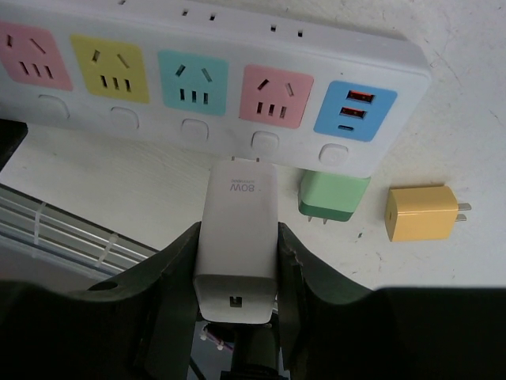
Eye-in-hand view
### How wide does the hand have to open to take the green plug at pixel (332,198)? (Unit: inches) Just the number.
1.7

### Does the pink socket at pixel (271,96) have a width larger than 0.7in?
Yes

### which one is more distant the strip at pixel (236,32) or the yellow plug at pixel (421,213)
yellow plug

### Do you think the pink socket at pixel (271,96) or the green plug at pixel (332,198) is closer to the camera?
pink socket

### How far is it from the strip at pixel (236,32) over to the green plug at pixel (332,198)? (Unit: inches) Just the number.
5.0

